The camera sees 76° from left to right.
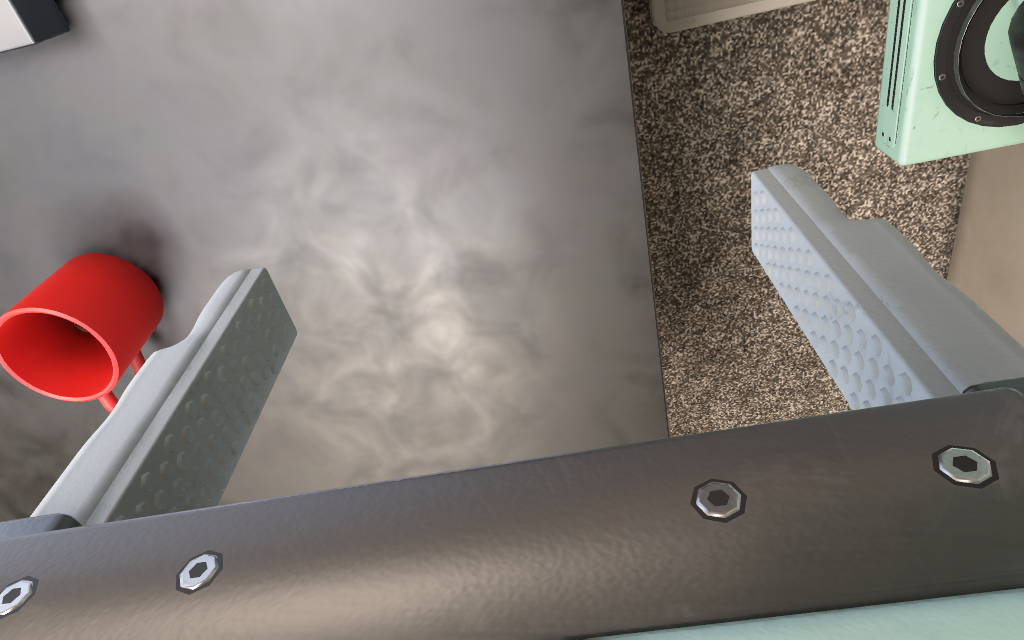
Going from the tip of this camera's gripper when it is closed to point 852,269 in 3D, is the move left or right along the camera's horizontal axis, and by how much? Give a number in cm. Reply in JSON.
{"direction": "right", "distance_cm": 5.5}

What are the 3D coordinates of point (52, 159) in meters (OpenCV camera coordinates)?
(-0.335, -0.117, 0.476)

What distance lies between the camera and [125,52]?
435mm

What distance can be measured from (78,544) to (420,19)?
41.6cm

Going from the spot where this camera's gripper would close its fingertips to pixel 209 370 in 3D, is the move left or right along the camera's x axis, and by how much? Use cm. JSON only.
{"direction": "left", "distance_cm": 5.6}

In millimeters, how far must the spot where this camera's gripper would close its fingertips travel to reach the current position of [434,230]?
368

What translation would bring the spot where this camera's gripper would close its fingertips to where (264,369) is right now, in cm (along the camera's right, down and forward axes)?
(-5.3, 2.5, -0.9)

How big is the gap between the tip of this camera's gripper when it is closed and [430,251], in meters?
0.377

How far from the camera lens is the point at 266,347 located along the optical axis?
147 millimetres

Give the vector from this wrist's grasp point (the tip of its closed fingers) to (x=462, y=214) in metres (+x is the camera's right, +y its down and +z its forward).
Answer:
(-0.037, -0.067, 0.351)

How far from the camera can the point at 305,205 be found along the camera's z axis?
0.498 meters

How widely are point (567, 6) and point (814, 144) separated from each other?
3.638 ft

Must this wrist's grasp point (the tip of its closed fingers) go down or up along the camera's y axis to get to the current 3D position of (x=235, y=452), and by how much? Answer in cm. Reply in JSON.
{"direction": "down", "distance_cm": 4.0}

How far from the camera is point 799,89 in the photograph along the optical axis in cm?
128.3

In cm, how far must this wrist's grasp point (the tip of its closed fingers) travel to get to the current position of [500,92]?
33.1

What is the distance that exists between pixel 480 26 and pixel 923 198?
1349mm

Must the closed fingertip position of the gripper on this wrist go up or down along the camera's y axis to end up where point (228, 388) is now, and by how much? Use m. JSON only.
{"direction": "down", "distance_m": 0.028}

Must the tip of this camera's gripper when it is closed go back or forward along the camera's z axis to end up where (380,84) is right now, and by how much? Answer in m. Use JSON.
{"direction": "forward", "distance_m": 0.295}

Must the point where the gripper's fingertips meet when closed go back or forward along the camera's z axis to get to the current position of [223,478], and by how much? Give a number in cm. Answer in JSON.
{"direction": "back", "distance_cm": 3.1}

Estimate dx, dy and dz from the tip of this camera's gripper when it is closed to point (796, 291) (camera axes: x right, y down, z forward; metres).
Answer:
(0.054, 0.009, -0.031)
